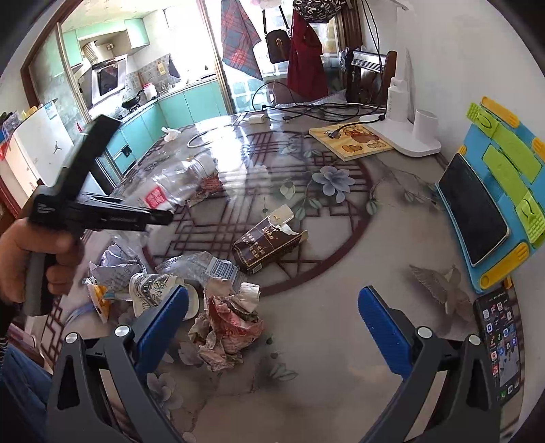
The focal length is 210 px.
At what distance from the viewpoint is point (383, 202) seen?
28.4 cm

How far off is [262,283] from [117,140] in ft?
7.883

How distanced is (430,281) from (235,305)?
0.728 feet

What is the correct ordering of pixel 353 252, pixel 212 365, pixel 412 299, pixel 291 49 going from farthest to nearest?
pixel 291 49 > pixel 353 252 > pixel 412 299 > pixel 212 365

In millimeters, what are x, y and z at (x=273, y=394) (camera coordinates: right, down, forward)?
(0, 157, 155)

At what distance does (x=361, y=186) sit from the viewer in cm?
31.4

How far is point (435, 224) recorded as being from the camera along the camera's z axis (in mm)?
240

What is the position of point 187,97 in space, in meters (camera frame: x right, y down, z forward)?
(-1.139, -1.751, 2.196)

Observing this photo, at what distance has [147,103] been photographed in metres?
2.013

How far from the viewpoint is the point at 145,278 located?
218mm

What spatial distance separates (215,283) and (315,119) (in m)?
0.511

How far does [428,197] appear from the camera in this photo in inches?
10.82

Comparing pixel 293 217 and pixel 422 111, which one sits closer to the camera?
pixel 293 217

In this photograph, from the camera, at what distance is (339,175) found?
0.340 meters

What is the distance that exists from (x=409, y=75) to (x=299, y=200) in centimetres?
53.6

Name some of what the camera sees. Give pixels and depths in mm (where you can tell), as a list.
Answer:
- yellow board (351,140): 403 mm
- phone (477,204)
- crumpled red-and-tan wrapper (228,327): 174 mm
- brown carton (268,242): 236 mm
- patterned paper cup (153,292): 193 mm

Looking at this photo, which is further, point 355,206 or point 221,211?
point 221,211

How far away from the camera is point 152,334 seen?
0.068 meters
